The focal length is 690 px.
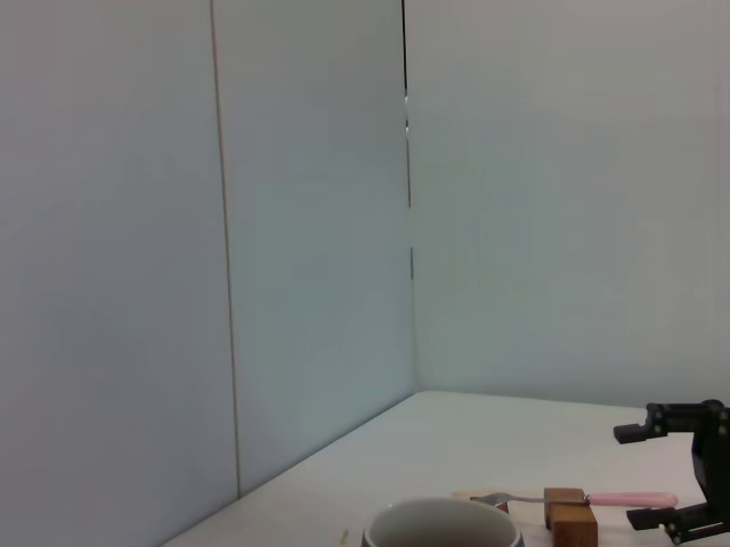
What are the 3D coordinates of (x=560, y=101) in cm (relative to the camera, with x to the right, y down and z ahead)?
(26.0, -22.4, 89.5)

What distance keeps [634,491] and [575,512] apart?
0.148 m

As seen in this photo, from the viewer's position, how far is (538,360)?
3.093 feet

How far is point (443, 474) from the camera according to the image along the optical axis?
26.67 inches

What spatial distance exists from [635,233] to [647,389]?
19.9 cm

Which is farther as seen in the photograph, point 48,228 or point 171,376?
point 171,376

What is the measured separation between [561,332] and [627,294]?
0.096 m

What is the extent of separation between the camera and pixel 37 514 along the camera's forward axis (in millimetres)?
449

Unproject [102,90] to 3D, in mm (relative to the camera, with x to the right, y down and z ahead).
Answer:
(-182, -133, 499)

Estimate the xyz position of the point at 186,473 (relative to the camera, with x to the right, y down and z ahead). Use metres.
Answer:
(-0.141, 0.163, 0.576)

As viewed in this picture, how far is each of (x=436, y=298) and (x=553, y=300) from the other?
163 millimetres

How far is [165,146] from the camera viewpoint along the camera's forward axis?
0.556 metres

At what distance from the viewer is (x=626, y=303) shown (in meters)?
0.888

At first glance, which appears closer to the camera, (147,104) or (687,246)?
(147,104)

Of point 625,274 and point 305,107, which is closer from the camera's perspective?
point 305,107

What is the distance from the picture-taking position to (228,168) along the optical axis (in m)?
0.627

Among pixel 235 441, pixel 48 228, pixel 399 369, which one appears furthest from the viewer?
pixel 399 369

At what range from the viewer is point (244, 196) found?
648 millimetres

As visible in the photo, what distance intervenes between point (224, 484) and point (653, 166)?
0.624 meters

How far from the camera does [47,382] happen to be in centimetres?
45.7

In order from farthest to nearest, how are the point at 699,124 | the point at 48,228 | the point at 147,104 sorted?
1. the point at 699,124
2. the point at 147,104
3. the point at 48,228

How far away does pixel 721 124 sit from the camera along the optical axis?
825 millimetres

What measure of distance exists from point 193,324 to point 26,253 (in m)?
0.166
